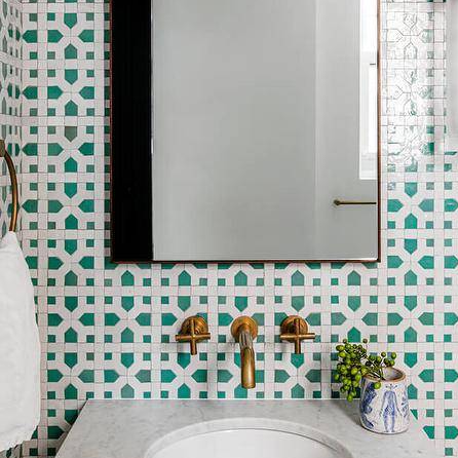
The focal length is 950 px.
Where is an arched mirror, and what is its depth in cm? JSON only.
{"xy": [243, 68], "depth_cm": 178.0}
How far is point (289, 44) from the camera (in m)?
1.783
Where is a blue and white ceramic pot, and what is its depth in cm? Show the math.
Location: (385, 403)
Edges: (382, 433), (389, 367)
Apparent size = √((389 − 382)² + (433 − 367)²) = 66 px
Physical size ≈ 11.7 cm
Depth = focal length × physical size / apparent size = 950 × 11.7 / 66 = 168.4 cm
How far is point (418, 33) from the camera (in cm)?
180.2
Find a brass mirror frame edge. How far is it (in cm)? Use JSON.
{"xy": [377, 59], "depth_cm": 178.3}
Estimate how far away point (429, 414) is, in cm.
180.5
